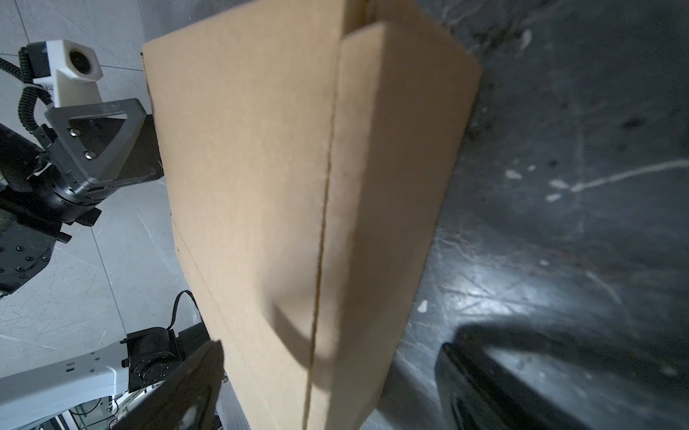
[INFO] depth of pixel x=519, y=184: 7 centimeters
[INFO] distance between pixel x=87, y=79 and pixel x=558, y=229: 40 centimeters
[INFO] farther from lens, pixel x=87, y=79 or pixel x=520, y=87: pixel x=87, y=79
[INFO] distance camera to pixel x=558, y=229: 7 centimeters
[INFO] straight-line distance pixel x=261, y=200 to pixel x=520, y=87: 8 centimeters
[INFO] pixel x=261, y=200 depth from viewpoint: 8 centimeters
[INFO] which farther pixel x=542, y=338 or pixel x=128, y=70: pixel x=128, y=70
